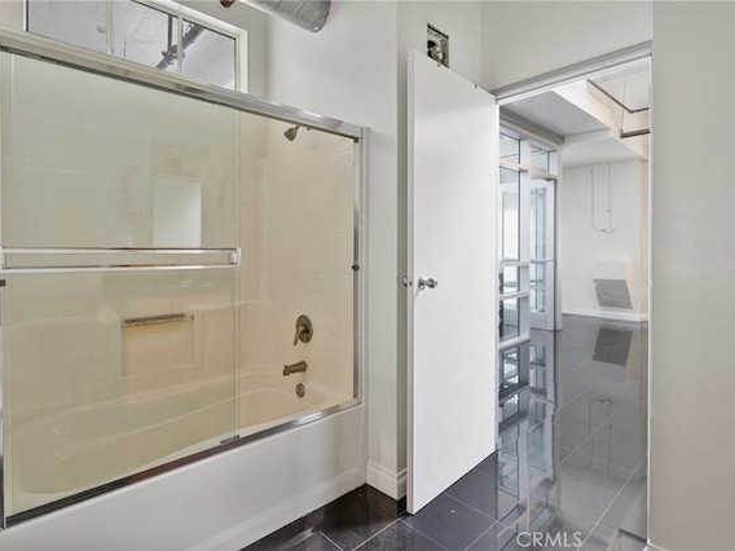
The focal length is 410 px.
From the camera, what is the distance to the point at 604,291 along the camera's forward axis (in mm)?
7018

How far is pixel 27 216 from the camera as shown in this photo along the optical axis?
165 cm

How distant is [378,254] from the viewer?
209 centimetres

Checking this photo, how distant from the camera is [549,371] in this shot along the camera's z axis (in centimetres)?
406

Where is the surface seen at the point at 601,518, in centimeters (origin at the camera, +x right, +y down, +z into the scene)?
(104, 108, 186)

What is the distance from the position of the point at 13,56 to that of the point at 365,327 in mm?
1697

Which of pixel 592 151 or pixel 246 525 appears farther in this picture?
pixel 592 151

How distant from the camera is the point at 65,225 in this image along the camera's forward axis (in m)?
1.93

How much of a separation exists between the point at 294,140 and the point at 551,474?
7.68 feet

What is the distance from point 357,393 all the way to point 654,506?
130cm

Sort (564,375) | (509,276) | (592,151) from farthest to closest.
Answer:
1. (592,151)
2. (509,276)
3. (564,375)

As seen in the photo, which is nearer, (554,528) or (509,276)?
(554,528)

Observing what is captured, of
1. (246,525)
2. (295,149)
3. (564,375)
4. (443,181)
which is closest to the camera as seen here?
(246,525)

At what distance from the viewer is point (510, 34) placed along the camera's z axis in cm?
229

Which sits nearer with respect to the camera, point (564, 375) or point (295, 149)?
point (295, 149)

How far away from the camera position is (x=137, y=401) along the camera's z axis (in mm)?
2116

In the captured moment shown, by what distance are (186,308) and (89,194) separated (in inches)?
28.9

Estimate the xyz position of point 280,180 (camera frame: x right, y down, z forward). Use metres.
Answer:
(-0.55, -0.59, 2.58)

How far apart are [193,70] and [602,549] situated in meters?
3.44

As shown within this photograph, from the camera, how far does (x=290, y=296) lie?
2.56 m

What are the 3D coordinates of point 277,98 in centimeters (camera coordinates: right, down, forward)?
(-63, -123, 288)

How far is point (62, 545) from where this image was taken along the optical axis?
50.4 inches

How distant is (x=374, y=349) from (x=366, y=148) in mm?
1031
